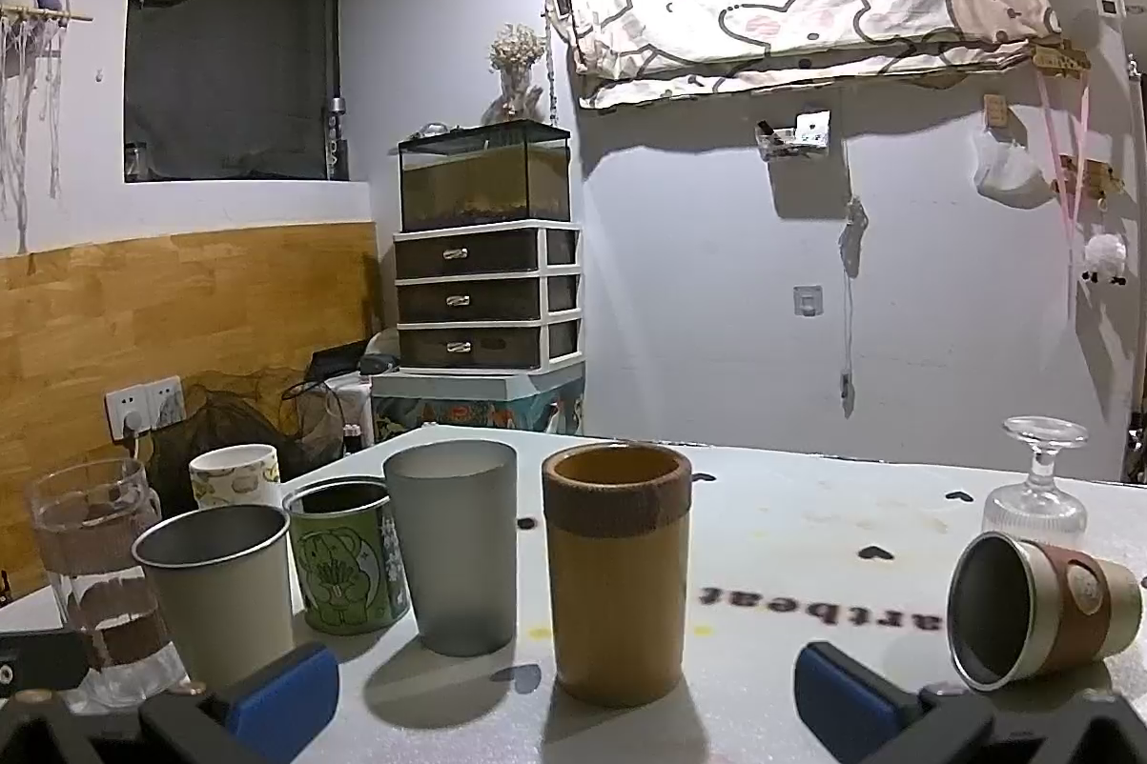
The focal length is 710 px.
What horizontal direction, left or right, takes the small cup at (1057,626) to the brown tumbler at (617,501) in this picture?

Left

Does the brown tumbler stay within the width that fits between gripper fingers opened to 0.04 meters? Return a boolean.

False

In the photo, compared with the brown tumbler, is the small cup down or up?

Down

